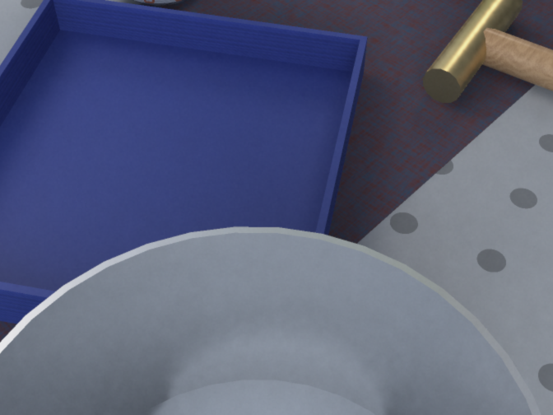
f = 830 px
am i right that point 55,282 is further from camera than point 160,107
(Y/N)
N.

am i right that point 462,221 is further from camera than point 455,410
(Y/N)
Y.

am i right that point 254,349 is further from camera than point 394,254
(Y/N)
N.

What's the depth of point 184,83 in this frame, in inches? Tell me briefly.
Point 184,83 sits 21.9 inches from the camera.

